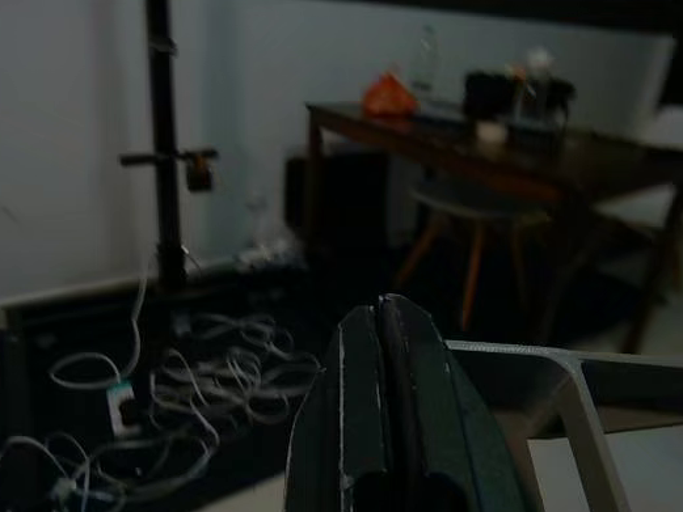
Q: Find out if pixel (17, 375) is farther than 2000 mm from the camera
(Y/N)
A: N
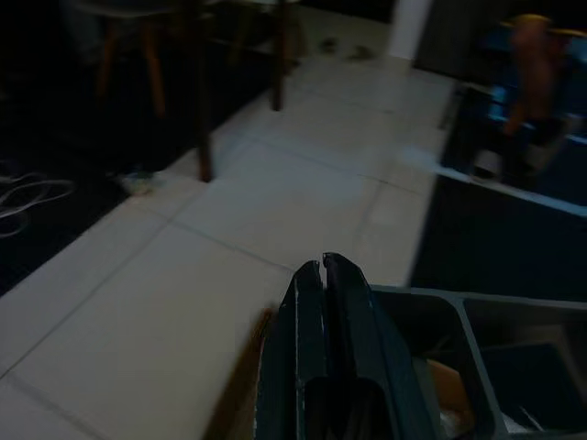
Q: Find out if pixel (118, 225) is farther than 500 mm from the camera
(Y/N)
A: Y
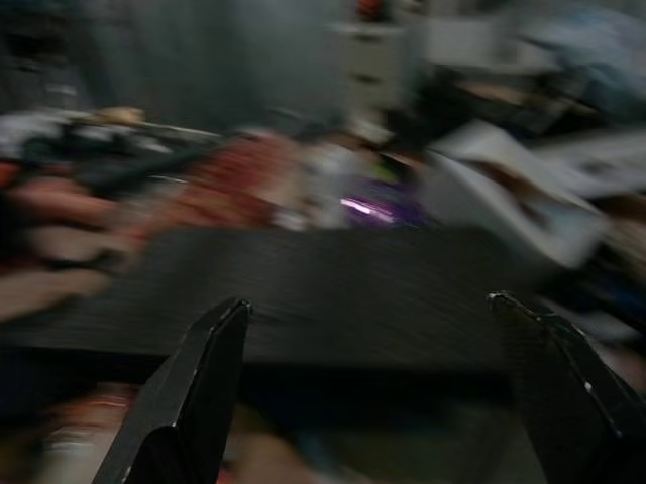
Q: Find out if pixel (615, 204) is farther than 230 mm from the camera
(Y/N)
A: Y
